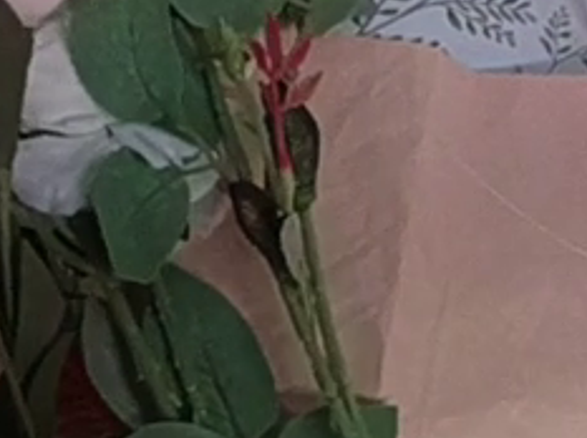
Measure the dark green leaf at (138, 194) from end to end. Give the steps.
Real span ≈ 3.1 cm
Endpoints: (124, 150), (163, 267)
Apparent span = √((163 - 124)² + (267 - 150)²) = 123 px
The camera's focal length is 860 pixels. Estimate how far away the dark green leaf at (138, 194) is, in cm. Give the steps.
Distance = focal length · real span / apparent span = 860 · 3.1 / 123 = 21.7 cm
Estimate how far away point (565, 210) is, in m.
0.27
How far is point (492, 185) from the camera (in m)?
0.27
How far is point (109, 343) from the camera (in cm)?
20.1
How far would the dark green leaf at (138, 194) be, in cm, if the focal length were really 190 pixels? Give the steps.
Distance = focal length · real span / apparent span = 190 · 3.1 / 123 = 4.8 cm
